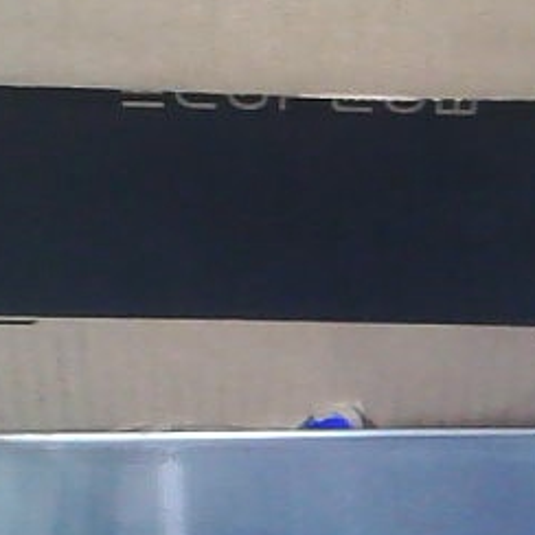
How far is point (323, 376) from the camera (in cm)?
29.6
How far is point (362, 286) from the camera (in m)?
0.28
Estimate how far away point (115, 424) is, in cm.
30.4
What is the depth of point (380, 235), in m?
0.27
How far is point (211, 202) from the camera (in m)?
0.27
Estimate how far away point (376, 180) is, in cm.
26.4
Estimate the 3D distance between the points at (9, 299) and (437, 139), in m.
0.12
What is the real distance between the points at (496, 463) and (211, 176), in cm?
12.1
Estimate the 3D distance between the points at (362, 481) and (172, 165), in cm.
11.6
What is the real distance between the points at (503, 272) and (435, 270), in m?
0.02
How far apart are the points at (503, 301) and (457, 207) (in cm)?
3.2
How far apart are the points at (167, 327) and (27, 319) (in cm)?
3.7
